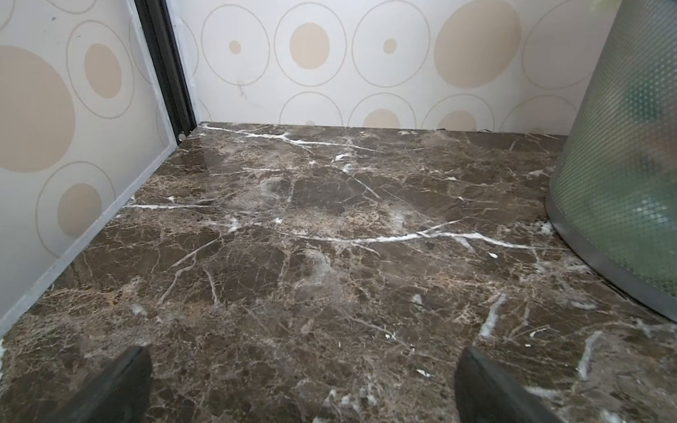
What's nearer the camera in this picture, point (590,254) or point (558,18)?
Point (590,254)
Estimate the camera's range to point (121,393).
7.6 centimetres
How big is the depth gap between point (555,220) and point (212,262)?
4.5 centimetres
what is distance of point (233,252) to the camera
26.4 centimetres
Let me check the distance from point (590,254) to point (53,160).
49.0 centimetres
How distant is point (558,18) from point (212,262)?
48.2 centimetres
What is the distance between the camera and point (53,160)?
27.6 centimetres
Let me check the distance from point (121,393) to point (555,220).
33.5 centimetres
